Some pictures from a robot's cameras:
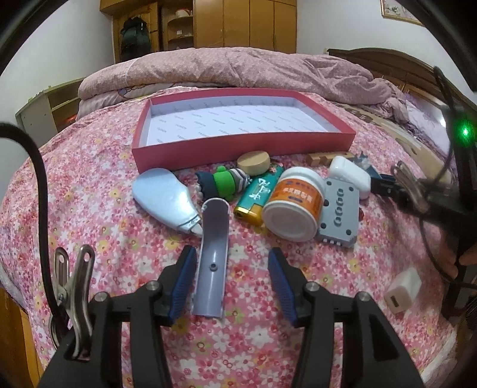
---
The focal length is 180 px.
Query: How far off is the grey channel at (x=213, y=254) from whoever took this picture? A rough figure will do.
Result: 5 inches
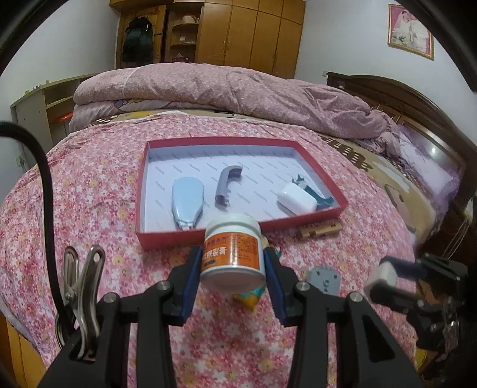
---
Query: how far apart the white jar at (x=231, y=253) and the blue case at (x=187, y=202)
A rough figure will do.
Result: 5 inches
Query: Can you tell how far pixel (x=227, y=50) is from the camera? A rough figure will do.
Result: 77 inches
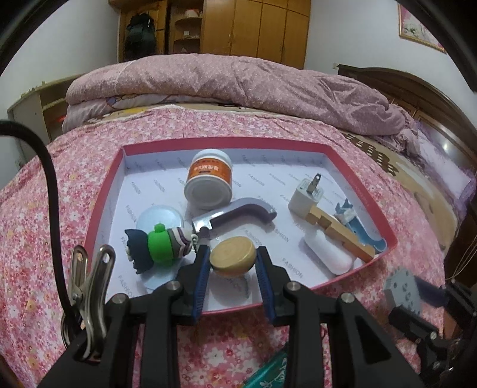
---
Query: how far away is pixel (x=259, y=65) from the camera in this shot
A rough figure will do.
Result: 23 inches
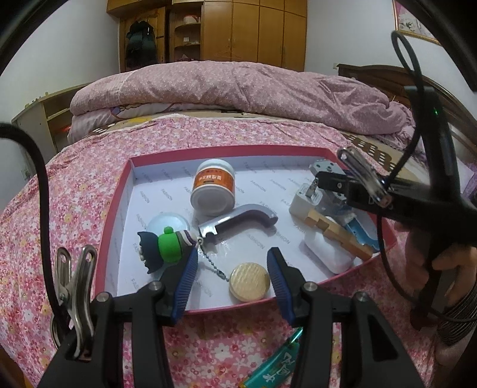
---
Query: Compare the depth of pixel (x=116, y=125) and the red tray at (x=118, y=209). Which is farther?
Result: pixel (x=116, y=125)
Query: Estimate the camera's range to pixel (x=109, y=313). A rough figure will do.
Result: 2 inches
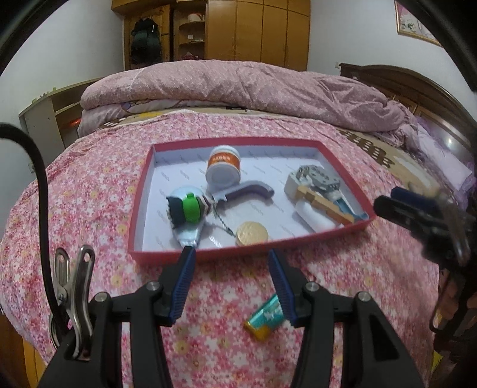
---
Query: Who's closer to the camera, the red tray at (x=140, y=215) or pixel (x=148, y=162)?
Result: the red tray at (x=140, y=215)
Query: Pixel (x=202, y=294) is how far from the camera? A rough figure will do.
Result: 6 inches
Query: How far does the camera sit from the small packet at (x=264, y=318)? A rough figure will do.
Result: 5 inches
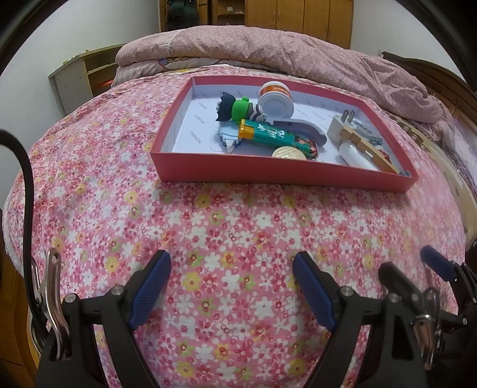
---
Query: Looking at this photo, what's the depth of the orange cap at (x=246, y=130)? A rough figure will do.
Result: 6 inches
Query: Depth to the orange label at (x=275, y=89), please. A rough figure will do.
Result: 7 inches
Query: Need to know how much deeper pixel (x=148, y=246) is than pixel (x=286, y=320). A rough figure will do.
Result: 1 inch
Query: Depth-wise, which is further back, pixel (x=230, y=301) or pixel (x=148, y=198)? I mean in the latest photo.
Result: pixel (x=148, y=198)
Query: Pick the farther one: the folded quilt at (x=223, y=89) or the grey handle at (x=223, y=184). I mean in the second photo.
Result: the folded quilt
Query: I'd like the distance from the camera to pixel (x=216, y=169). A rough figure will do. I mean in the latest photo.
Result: 5 inches
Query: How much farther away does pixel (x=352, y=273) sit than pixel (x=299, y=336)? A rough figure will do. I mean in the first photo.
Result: 1 inch
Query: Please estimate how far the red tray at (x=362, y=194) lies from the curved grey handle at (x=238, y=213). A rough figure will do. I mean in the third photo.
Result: 6 inches
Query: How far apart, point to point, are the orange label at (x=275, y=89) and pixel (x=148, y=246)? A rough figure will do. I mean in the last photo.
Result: 8 inches
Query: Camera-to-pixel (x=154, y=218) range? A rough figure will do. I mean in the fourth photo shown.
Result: 6 inches
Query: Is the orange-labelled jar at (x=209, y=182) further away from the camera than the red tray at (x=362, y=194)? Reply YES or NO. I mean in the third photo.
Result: NO
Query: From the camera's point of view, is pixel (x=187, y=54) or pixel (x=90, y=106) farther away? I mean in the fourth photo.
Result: pixel (x=187, y=54)
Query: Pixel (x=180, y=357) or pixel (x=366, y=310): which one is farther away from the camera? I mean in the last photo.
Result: pixel (x=180, y=357)
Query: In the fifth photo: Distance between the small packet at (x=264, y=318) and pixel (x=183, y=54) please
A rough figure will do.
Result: 134 inches
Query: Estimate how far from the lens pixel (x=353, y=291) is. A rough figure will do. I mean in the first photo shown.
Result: 4 inches
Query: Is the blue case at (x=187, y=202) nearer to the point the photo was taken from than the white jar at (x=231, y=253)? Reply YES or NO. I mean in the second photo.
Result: NO
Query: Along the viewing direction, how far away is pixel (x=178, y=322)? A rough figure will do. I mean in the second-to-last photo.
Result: 5 inches
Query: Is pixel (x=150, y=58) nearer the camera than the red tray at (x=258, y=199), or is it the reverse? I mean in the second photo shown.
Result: the red tray at (x=258, y=199)
